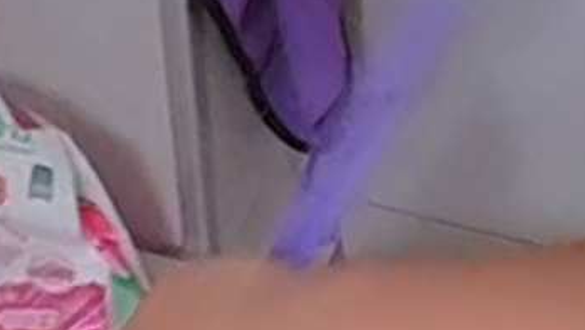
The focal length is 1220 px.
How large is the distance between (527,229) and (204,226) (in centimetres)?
33.8

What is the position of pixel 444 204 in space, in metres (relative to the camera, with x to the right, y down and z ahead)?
(0.130, 0.034, 1.030)

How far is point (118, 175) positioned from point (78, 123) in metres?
0.04

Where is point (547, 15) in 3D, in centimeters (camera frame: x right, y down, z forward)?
(19.6, -11.5, 92.9)

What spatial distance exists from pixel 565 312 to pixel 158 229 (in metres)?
0.53

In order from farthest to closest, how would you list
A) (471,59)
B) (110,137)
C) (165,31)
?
(471,59) → (110,137) → (165,31)

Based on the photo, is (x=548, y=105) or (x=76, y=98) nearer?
(x=76, y=98)

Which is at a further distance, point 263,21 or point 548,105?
point 548,105

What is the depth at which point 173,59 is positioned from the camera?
0.75m

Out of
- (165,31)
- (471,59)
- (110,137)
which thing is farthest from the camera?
(471,59)

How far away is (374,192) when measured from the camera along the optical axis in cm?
102.4

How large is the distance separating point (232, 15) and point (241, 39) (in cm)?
2.2

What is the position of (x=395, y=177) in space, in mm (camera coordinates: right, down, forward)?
(87, 11, 1020)

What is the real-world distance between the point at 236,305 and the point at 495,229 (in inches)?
26.84

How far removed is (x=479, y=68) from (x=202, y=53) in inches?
11.78

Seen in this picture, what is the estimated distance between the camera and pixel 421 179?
102.1cm

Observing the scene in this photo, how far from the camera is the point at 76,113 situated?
0.81 m

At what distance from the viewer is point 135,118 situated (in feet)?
2.60

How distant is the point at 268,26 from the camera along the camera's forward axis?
2.591 ft

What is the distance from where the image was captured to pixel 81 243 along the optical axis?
718mm

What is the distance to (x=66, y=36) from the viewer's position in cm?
77.5

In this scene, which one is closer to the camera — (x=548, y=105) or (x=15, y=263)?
(x=15, y=263)

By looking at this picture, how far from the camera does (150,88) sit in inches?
30.75
